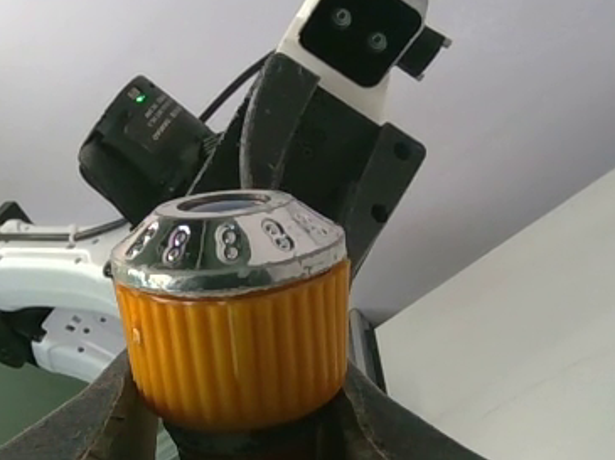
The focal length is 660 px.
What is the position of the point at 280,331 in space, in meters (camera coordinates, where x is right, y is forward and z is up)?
(-0.004, 0.097, -0.015)

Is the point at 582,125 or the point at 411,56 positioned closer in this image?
the point at 411,56

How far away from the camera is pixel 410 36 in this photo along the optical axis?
0.28m

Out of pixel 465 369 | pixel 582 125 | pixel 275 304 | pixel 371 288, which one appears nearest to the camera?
pixel 275 304

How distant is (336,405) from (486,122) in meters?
0.72

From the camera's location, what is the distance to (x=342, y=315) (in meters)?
0.11

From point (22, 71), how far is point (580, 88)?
2.041ft

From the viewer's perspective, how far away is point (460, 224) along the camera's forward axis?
0.84 meters

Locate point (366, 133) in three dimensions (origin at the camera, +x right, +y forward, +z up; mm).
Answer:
(24, 281, 39)

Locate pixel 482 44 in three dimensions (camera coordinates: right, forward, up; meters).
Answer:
(0.186, 0.742, 0.198)

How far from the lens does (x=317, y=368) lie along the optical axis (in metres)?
0.10

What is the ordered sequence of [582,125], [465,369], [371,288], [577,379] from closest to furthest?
[577,379] → [465,369] → [582,125] → [371,288]

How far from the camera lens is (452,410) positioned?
2.025ft

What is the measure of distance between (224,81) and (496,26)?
0.30 meters

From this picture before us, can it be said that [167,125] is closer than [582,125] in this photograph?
Yes

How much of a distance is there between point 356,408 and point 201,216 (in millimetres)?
38

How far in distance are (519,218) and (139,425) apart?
787 millimetres

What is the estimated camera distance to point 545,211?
0.83m

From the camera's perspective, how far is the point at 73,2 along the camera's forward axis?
27.47 inches

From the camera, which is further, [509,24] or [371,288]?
[371,288]

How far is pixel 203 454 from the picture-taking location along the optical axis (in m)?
0.10

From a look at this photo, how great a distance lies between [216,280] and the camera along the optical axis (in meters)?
0.09

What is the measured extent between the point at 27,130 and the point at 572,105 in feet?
2.05
